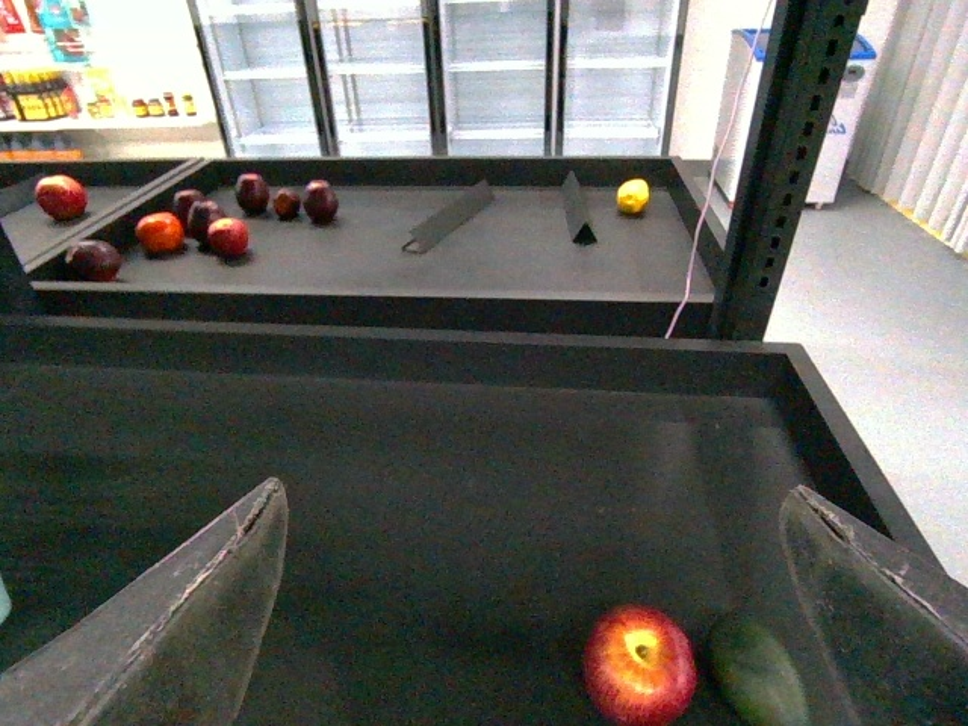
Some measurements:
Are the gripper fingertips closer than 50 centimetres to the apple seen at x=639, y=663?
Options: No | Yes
Yes
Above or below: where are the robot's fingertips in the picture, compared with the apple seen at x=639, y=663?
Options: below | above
above
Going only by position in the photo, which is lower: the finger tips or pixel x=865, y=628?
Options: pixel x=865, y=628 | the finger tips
pixel x=865, y=628
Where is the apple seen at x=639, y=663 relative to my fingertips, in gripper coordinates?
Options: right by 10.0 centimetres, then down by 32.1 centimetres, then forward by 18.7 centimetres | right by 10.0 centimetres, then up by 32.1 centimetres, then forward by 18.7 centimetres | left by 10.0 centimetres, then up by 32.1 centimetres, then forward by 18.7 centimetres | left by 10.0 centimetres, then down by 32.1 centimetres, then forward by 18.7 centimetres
right by 10.0 centimetres, then down by 32.1 centimetres, then forward by 18.7 centimetres
